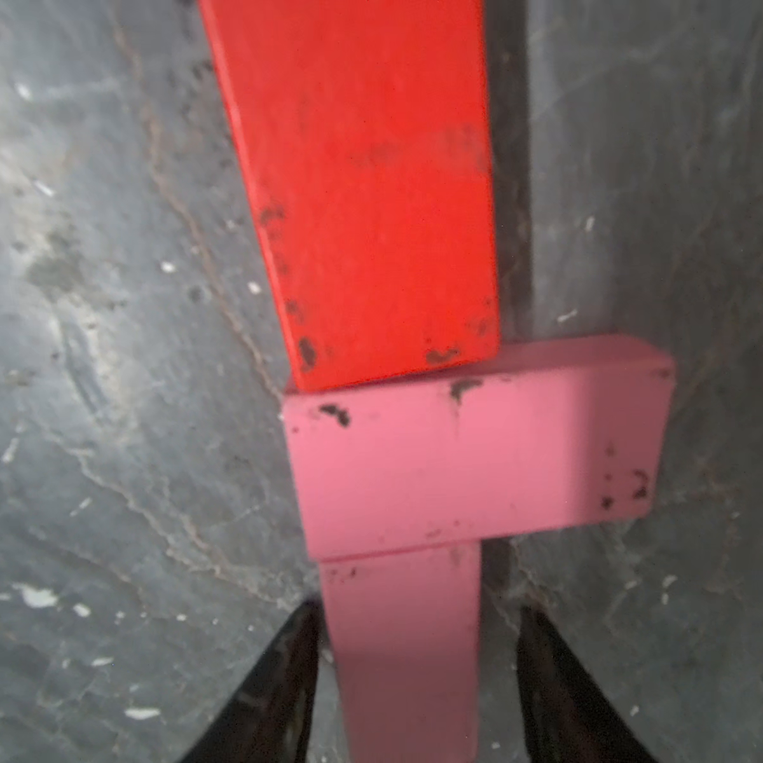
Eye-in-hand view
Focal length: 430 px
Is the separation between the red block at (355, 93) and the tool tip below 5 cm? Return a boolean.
False
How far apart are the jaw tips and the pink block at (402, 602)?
1.0 in.
